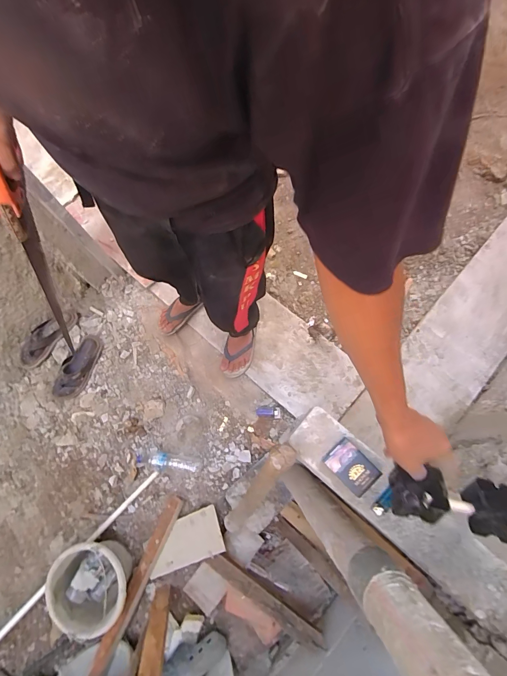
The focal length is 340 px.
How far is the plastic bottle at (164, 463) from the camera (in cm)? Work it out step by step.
Endpoints: (136, 455), (200, 469)
Physical size ≈ 24.4 cm
Apparent size = √((200 − 136)² + (469 − 455)²) = 66 px
Distance from the camera = focal length × physical size ÷ apparent size = 340 × 24.4 ÷ 66 = 125.7 cm
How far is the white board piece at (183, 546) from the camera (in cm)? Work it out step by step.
Endpoints: (149, 576), (225, 547)
Physical size ≈ 28.1 cm
Apparent size = √((225 − 149)² + (576 − 547)²) = 81 px
Distance from the camera = focal length × physical size ÷ apparent size = 340 × 28.1 ÷ 81 = 118.0 cm
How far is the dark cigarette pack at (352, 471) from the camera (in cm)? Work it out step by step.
Endpoints: (332, 447), (371, 487)
Physical size ≈ 10.0 cm
Apparent size = √((371 − 332)² + (487 − 447)²) = 56 px
Distance from the camera = focal length × physical size ÷ apparent size = 340 × 10.0 ÷ 56 = 60.7 cm
